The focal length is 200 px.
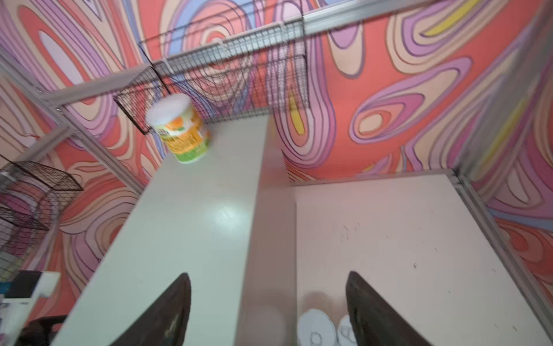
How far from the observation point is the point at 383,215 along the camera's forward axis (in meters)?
0.575

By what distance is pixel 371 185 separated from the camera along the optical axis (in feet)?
2.122

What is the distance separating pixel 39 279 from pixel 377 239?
0.668 meters

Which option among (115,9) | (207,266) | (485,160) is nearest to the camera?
(207,266)

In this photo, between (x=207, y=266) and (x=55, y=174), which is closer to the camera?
(x=207, y=266)

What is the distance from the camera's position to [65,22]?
0.447m

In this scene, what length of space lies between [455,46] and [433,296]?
492 millimetres

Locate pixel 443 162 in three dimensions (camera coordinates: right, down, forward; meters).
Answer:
(0.512, -0.031, 0.637)

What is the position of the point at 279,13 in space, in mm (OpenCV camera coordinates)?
(4, -317, 416)

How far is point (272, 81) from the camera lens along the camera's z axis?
1.685 ft

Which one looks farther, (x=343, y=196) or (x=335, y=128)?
(x=343, y=196)

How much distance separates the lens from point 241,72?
50.2 centimetres

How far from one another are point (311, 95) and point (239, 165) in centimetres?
32.6

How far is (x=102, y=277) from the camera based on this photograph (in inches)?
9.18

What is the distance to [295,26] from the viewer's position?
1.268ft

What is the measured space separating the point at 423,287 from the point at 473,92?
435mm

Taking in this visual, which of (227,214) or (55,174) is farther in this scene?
(55,174)

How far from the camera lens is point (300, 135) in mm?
618

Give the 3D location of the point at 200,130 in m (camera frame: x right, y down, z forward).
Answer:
(-0.135, -0.069, 0.335)

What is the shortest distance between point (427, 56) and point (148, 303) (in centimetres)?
63.9

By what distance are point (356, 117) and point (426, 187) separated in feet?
0.940

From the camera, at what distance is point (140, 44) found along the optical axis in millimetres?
473

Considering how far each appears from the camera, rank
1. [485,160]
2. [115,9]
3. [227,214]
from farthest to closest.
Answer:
1. [485,160]
2. [115,9]
3. [227,214]
